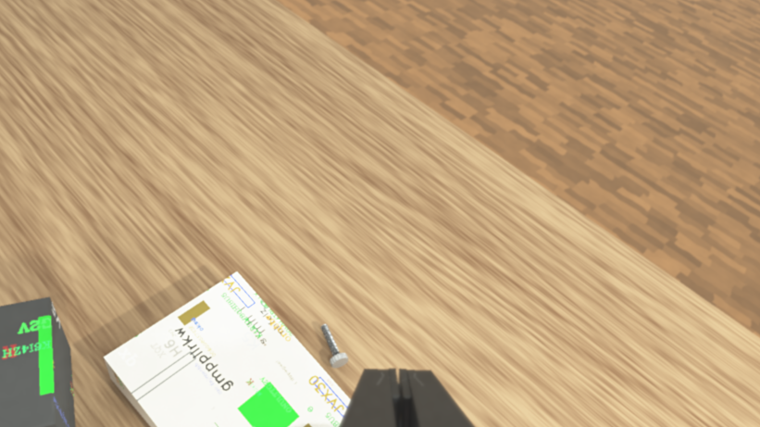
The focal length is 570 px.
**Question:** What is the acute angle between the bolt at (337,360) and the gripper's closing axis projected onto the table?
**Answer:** Roughly 64°.

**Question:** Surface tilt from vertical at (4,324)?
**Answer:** Roughly 90°.

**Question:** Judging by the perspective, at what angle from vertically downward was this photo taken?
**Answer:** Roughly 45°.

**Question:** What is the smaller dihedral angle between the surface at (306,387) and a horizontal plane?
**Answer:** Roughly 11°.

